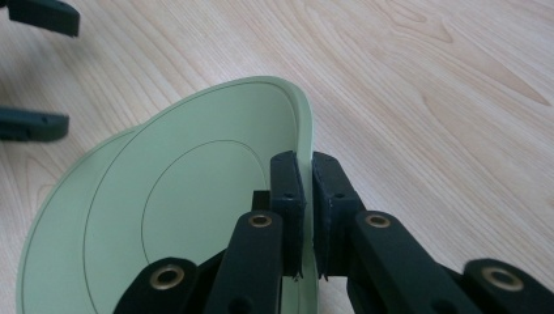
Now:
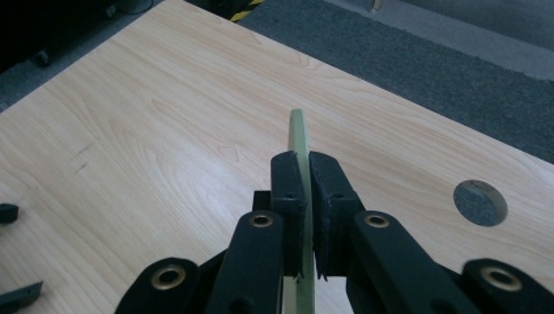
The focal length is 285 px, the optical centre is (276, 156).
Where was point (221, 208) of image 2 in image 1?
[322, 24]
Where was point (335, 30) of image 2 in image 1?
out of view
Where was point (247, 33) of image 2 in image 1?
out of view
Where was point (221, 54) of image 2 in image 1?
out of view
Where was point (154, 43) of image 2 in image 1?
out of view
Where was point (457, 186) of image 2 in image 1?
out of view
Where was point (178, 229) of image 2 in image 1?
[263, 39]
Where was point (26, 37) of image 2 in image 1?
out of view
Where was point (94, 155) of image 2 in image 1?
out of view
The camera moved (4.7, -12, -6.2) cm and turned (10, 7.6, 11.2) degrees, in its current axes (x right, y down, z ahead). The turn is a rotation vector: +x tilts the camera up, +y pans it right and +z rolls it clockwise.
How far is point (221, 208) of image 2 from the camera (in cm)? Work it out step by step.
Same point in image 1: (322, 24)
Lens distortion: small
Without the rotation = (322, 24) rotated by (-10, -7.6, -11.2) degrees = (262, 79)
Shift in y = 79 - 208 = -129 px
Pixels from centre = 79 - 156 = -77 px
Depth = (focal length * move down - pixels from centre * move ahead) / shift = (285 * (-12) - (-77) * (-6.2)) / (-129) = (-3420 - 477.4) / (-129) = -3897.4 / (-129) = 30.2 cm
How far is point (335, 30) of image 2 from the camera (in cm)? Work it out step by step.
Same point in image 1: out of view, so can't triangulate
Estimated depth ≈ 131.7 cm
